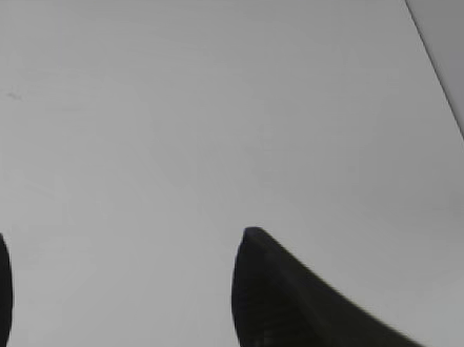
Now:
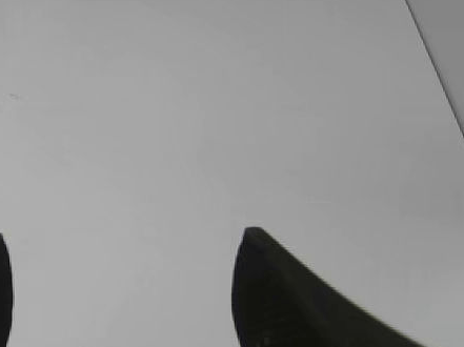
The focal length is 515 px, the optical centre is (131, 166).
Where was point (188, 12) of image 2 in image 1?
[187, 11]
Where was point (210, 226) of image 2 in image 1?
[208, 227]
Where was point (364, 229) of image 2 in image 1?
[362, 230]
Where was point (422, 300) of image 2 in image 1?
[420, 301]
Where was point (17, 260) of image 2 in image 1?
[14, 261]
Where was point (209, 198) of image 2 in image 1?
[207, 198]
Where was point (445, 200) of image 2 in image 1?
[443, 200]
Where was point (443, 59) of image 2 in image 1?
[442, 59]
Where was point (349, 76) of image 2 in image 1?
[348, 76]
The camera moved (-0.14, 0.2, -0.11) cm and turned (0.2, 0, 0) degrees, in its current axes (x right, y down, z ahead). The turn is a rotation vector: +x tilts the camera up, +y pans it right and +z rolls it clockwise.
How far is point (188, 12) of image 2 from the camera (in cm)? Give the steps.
Same point in image 1: (187, 11)
Lens distortion: small
Corrected for the turn = (187, 11) rotated by (-0.2, 0, 0) degrees = (187, 13)
Disparity in x = 187 - 188 = -1 px, too small to triangulate
Estimated depth ≈ 56.5 cm
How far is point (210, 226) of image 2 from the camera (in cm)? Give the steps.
Same point in image 1: (208, 227)
Lens distortion: small
Corrected for the turn = (208, 227) rotated by (-0.2, 0, 0) degrees = (208, 229)
Disparity in y = 229 - 226 = 3 px, too small to triangulate
Estimated depth ≈ 39.5 cm
